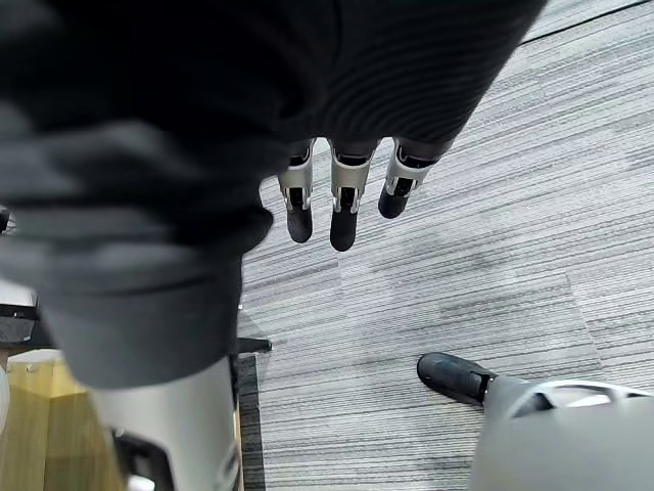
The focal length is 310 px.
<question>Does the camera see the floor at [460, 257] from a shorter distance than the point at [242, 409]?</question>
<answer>Yes</answer>
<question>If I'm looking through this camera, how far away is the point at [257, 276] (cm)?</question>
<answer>About 74.1cm.</answer>
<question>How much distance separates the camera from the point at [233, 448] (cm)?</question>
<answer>About 7.7cm.</answer>
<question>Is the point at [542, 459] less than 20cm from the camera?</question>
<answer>Yes</answer>
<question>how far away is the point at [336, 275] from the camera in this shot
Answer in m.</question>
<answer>It's 0.660m away.</answer>
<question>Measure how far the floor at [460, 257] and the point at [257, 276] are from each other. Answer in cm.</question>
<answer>I get 44.6cm.</answer>
